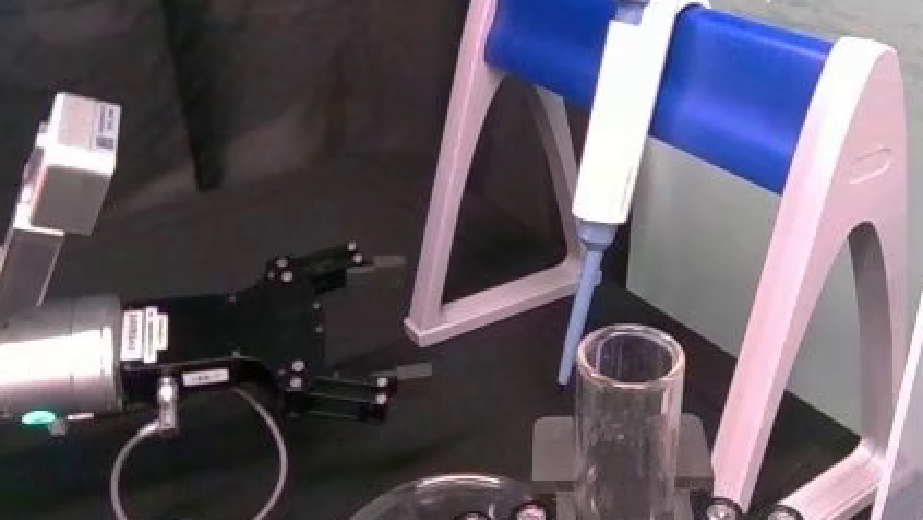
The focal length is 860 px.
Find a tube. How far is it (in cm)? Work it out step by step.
Location: (629, 363)
Endpoints: (577, 471), (675, 475)
Span in pixels = √((675 − 577)² + (475 − 471)²) = 98 px
Physical span ≈ 1.6 cm
Depth = focal length × physical span ÷ span in pixels = 860 × 1.6 ÷ 98 = 14.0 cm
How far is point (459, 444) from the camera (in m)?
0.529
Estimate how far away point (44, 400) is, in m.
0.392
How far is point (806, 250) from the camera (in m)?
0.360
